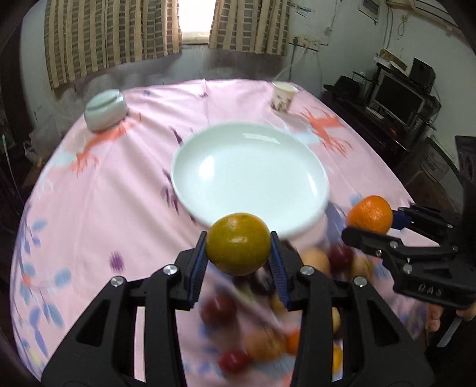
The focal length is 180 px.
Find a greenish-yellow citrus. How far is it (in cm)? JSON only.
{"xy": [238, 243], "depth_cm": 9.4}
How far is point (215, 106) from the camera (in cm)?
47.9
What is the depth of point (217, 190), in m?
0.283
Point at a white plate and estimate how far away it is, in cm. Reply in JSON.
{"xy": [190, 178], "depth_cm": 28.5}
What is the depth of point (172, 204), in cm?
25.7
